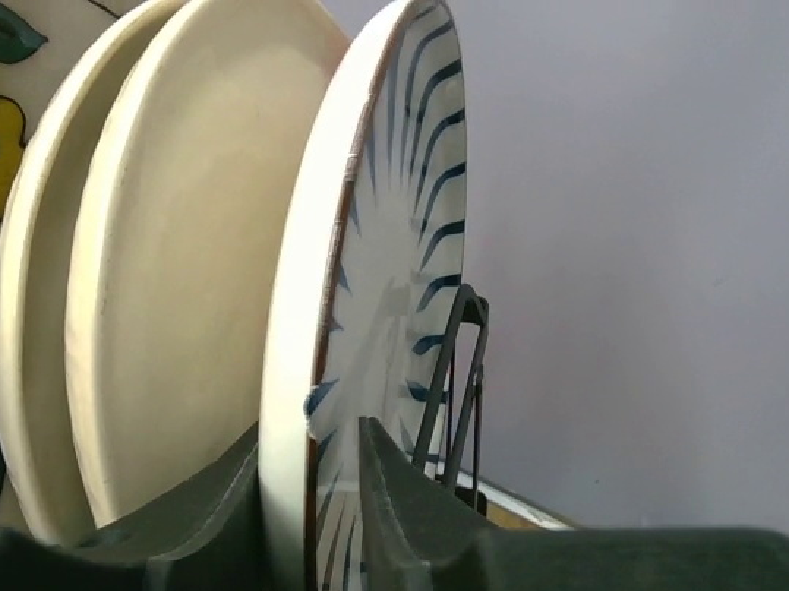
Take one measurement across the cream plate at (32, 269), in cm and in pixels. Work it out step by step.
True span ≈ 10.4 cm
Edges: (24, 512), (106, 32)
Span in the image = √((106 − 24)² + (512 − 32)²) = 487 px
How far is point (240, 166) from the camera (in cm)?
13.7
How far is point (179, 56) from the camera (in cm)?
11.6
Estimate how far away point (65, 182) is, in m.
0.111
